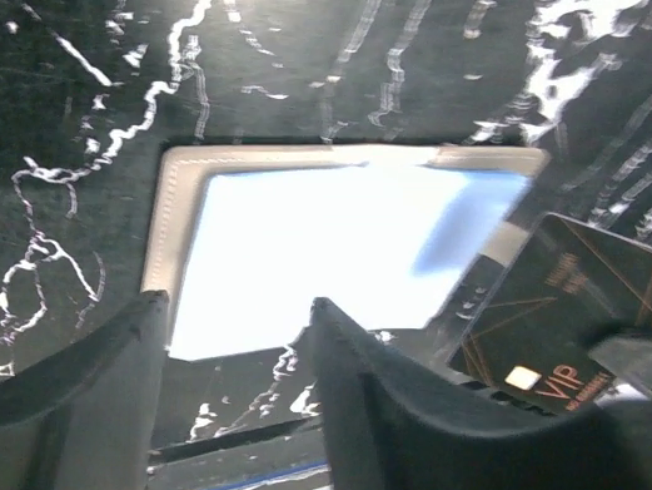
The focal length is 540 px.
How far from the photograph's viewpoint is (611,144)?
0.866ft

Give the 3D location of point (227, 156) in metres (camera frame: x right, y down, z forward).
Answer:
(-0.031, -0.027, 0.164)

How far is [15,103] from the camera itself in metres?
0.127

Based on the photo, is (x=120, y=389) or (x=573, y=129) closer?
(x=120, y=389)

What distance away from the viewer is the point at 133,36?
129 millimetres

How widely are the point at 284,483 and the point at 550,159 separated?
32.3 centimetres

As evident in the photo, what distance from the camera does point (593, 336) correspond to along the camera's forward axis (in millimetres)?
212

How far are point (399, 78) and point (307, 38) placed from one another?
1.53 inches

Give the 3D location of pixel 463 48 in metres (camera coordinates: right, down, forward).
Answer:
(0.043, -0.063, 0.181)

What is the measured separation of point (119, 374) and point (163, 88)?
3.27 inches

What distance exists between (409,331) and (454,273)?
72 millimetres

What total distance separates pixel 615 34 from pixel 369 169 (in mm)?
101

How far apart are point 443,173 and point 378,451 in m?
0.148

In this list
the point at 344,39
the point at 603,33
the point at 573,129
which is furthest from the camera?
the point at 573,129

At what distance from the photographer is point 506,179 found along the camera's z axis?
0.228 meters

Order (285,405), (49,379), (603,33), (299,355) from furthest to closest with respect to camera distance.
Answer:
(285,405) > (299,355) > (603,33) > (49,379)

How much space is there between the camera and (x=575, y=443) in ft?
0.135

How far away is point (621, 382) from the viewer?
21.2 centimetres

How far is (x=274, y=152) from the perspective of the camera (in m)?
0.171

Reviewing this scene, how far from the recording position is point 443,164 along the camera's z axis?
0.212 m

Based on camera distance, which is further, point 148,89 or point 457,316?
point 457,316

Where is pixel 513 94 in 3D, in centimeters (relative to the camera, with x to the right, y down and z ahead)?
(6.7, -5.5, 20.9)

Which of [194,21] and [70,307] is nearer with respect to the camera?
[194,21]
